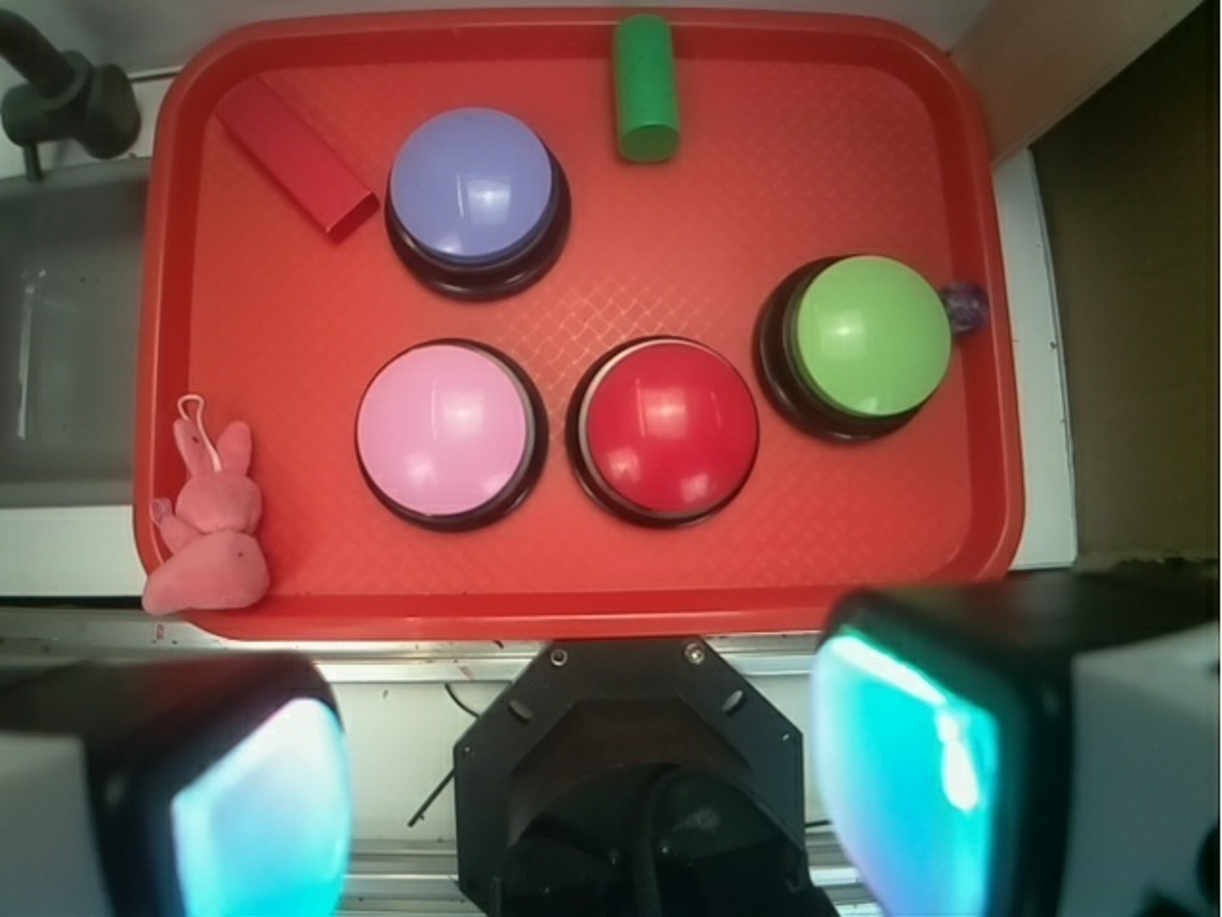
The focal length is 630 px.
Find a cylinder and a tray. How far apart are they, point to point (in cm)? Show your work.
Cylinder: pixel (648, 86), depth ≈ 29.3 cm
Tray: pixel (575, 595), depth ≈ 29.8 cm
Difference across the image ≈ 24.4 cm
Depth difference = 29.8 - 29.3 = 0.5 cm
Straight-line distance = √(difference across the image² + depth difference²) = √(24.4² + 0.5²) = 24.4 cm
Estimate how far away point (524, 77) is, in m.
0.311
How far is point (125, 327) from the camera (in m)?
0.313
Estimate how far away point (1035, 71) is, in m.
0.265
